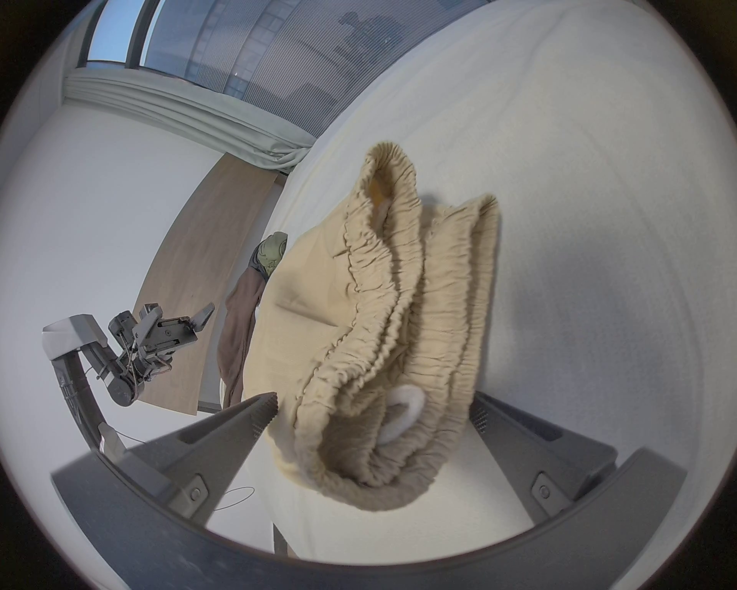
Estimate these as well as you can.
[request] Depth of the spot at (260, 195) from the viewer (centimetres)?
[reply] 104.0cm
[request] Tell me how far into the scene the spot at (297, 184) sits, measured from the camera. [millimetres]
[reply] 686mm
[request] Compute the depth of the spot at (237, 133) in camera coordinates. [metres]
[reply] 0.820m
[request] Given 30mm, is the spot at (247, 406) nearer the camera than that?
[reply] No
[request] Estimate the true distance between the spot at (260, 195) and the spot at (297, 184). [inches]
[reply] 21.6in
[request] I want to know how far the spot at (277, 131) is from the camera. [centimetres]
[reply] 89.5cm
